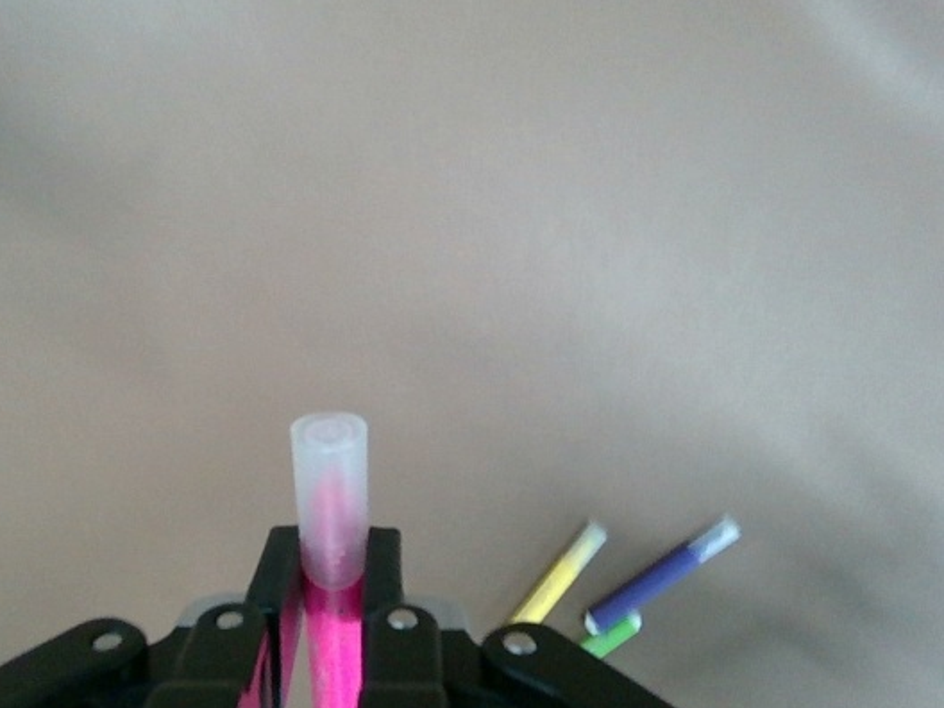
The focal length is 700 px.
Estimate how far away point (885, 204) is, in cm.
44.7
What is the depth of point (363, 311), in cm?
44.7
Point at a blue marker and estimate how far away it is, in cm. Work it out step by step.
Position in the image: (687, 556)
Edges: (587, 626), (735, 523)
Apparent span = √((735 − 587)² + (626 − 523)²) = 180 px
True span ≈ 13.4 cm
Distance from the camera = focal length × true span / apparent span = 700 × 13.4 / 180 = 52.1 cm
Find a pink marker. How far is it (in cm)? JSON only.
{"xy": [329, 440], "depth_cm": 13.4}
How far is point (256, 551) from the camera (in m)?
0.493
